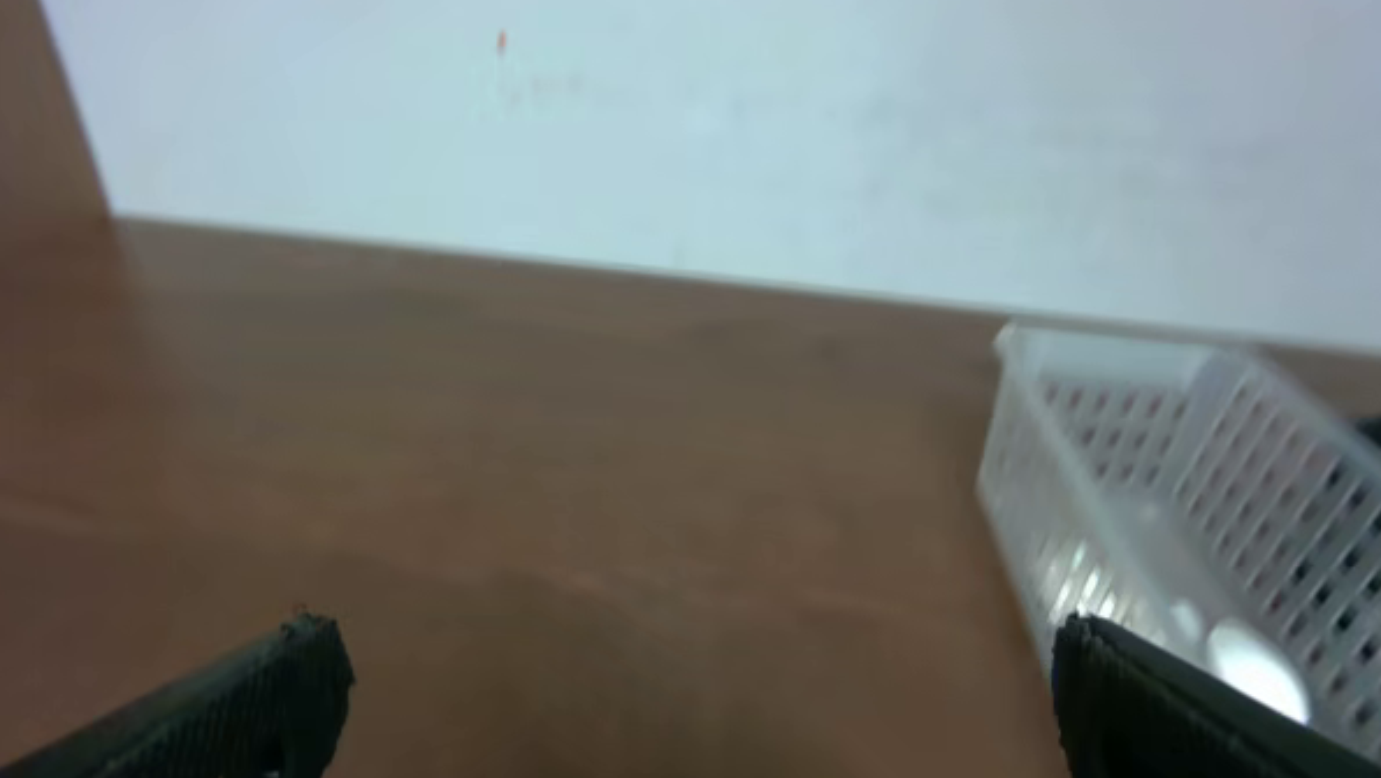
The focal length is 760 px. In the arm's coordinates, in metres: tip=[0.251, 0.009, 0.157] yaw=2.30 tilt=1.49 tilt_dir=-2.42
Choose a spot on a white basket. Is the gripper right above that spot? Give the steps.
White basket: at (1205, 516)
Going straight down, the gripper lands: below the picture
Offset right in the picture ≈ 0.275 m
Offset up in the picture ≈ 0.227 m
Picture right, in the arm's axes = (cos(yaw), sin(yaw)) = (cos(2.30), sin(2.30)) = (-0.666, 0.746)
Picture up, in the arm's axes = (-sin(yaw), cos(yaw)) = (-0.746, -0.666)
Move = offset right × picture right + offset up × picture up = 0.275 × (-0.666, 0.746) + 0.227 × (-0.746, -0.666) = (-0.352, 0.054) m
Target = tip + move = (0.251, 0.009) + (-0.352, 0.054) = (-0.101, 0.063) m
Distance to move = √((-0.352)² + 0.054²) = 0.356 m
Lined up (within 0.02 m)? 0.356 ≥ 0.02, so no
